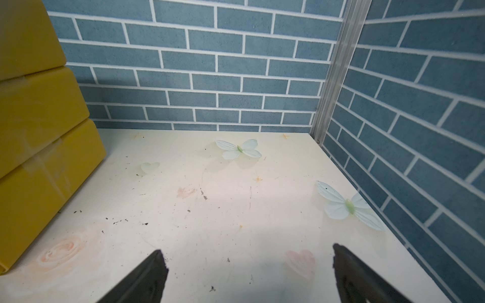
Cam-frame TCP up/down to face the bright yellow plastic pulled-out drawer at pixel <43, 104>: Up.
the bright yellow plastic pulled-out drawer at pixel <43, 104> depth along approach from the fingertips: 15 cm.
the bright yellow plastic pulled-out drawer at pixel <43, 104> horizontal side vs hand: Left.
